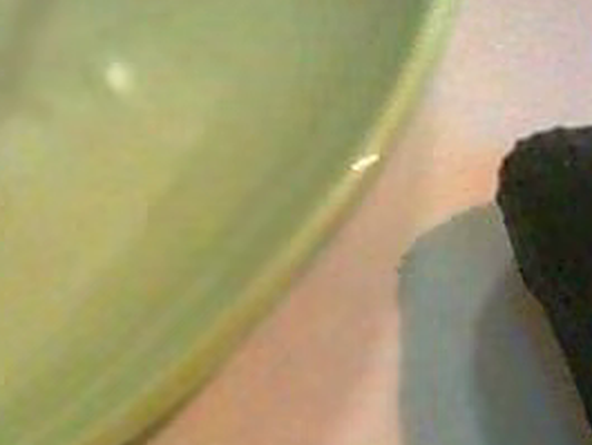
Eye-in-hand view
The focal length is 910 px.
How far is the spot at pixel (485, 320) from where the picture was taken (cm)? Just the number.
11.5
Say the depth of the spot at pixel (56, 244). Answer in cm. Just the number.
16.1
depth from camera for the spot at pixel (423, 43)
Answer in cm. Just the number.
12.9
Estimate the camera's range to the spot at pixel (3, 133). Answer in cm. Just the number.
19.2
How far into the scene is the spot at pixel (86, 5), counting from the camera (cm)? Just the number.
20.4
